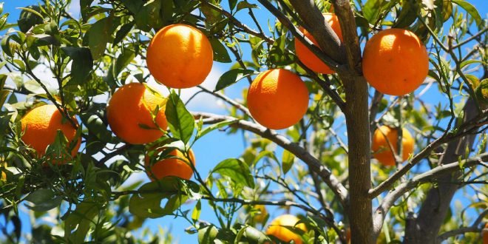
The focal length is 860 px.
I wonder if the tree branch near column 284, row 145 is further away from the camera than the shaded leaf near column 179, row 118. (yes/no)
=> Yes
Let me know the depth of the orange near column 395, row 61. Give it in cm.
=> ~88.9 centimetres
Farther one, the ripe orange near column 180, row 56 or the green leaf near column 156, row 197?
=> The green leaf
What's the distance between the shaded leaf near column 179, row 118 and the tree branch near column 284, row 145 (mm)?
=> ~241 millimetres
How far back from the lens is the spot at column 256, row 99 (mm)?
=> ~977 millimetres
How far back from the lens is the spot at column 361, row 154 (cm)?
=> ~99.0 centimetres
